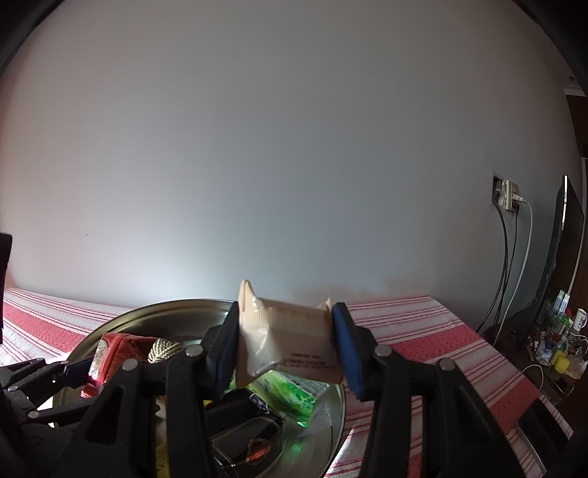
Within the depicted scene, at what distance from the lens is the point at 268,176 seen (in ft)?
1.008

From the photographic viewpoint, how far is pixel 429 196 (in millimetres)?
351

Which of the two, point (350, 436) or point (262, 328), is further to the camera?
point (350, 436)

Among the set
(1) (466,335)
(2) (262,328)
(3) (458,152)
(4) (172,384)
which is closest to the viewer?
(4) (172,384)

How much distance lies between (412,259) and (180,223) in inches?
16.26

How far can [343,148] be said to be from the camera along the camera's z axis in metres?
0.308

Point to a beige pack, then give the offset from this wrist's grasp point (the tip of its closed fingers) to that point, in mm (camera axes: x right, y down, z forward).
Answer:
(290,338), offset (0, 1, -39)

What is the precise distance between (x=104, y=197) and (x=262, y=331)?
36.9 cm

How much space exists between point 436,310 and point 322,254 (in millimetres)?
258

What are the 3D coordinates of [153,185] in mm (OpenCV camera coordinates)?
(-201, -99, 285)

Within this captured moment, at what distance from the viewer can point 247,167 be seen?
0.299 metres

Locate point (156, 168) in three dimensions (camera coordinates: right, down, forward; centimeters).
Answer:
(-19.7, -12.3, 27.9)

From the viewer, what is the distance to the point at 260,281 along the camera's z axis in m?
0.353

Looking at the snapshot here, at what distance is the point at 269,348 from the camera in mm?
85

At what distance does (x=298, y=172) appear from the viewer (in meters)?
0.311

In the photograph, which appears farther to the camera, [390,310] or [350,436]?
[390,310]

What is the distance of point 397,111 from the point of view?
0.296 meters

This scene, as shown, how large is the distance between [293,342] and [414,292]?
420 mm
